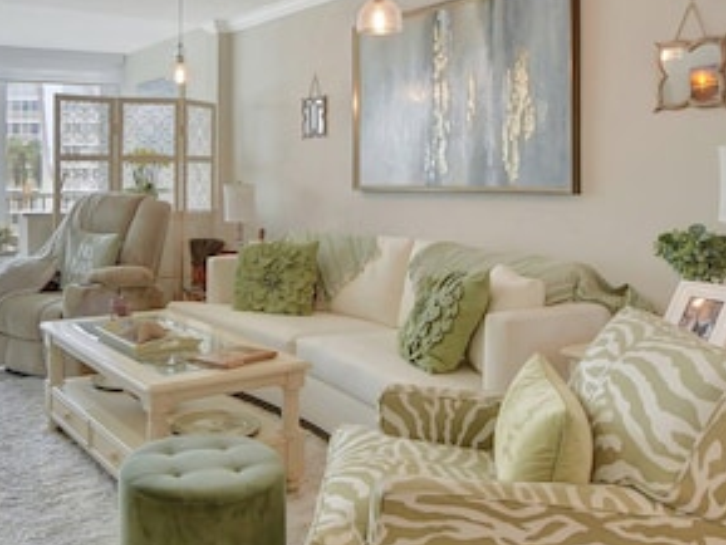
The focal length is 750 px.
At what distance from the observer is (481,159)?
12.9 ft

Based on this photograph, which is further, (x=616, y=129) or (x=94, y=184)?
(x=94, y=184)

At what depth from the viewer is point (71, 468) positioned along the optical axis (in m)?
3.04

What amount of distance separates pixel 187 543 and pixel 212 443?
16.0 inches

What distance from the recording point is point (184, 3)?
526 centimetres

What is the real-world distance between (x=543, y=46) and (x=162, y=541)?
9.02ft

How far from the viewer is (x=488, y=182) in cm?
392

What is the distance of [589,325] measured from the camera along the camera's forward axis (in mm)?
3131

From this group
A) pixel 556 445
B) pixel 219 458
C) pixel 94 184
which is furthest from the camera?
pixel 94 184

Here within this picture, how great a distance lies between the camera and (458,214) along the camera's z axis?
4.18m

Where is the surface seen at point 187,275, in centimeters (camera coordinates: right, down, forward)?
(-132, 1, 553)

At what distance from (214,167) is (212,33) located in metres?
1.12

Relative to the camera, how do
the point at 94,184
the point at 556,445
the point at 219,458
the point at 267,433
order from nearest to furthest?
1. the point at 556,445
2. the point at 219,458
3. the point at 267,433
4. the point at 94,184

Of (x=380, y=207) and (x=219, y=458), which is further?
(x=380, y=207)

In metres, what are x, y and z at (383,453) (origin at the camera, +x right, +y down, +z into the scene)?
(0.04, 0.47, 2.11)

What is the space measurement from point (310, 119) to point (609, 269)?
243 centimetres

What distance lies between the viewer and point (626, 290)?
336 centimetres

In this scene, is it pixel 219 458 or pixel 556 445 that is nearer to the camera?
pixel 556 445

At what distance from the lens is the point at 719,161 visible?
9.13 feet

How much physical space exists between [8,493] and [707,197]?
2.90 meters

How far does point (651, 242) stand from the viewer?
10.9 ft

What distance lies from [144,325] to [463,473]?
5.91 feet

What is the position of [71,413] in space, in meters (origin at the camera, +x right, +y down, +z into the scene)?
(-1.29, 0.61, 3.27)
